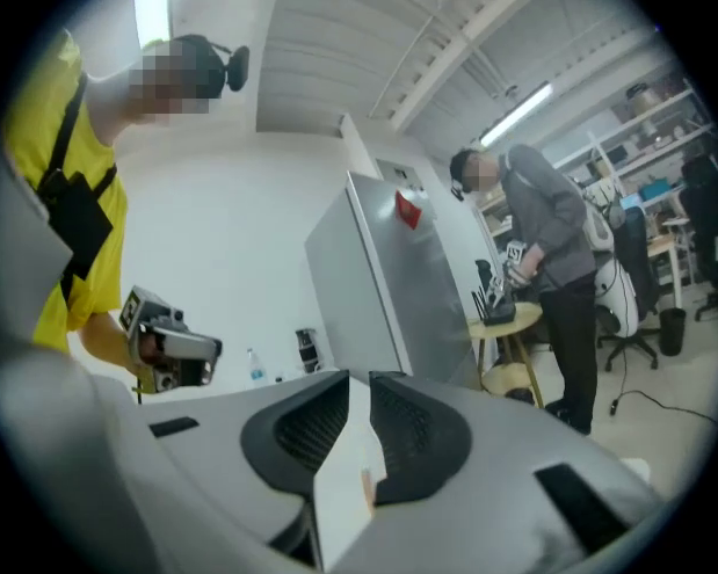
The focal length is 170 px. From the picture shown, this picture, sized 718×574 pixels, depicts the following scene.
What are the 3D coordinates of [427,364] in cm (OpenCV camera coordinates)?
(23.7, 27.0, 56.2)

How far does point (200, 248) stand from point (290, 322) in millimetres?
721

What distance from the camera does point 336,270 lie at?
0.764 metres

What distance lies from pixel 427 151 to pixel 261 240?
2.702 meters

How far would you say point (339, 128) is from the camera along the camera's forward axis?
1553 mm

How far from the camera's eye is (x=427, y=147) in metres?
2.113

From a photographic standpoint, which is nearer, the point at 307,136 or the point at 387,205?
the point at 387,205

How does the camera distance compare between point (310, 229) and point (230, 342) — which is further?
point (310, 229)

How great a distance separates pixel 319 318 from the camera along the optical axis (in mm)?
1057

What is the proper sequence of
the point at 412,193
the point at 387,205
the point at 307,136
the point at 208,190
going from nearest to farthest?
the point at 387,205, the point at 412,193, the point at 208,190, the point at 307,136

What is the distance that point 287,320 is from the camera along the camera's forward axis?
0.974 meters

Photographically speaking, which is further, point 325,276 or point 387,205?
point 325,276

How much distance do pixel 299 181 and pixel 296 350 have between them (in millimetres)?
1224

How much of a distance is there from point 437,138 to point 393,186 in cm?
230.9

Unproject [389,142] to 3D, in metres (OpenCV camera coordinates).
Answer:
(0.308, -1.478, 1.477)

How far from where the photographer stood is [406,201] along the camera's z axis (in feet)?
2.256

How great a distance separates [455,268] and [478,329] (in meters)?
0.734

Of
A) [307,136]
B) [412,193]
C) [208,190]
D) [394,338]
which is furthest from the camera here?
[307,136]

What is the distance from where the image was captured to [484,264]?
1.861 m

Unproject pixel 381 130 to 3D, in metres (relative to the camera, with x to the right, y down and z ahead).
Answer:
(0.233, -1.649, 1.478)

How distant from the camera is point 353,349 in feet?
2.516

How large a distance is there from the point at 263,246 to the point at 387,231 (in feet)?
2.642

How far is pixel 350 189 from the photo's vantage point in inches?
23.27
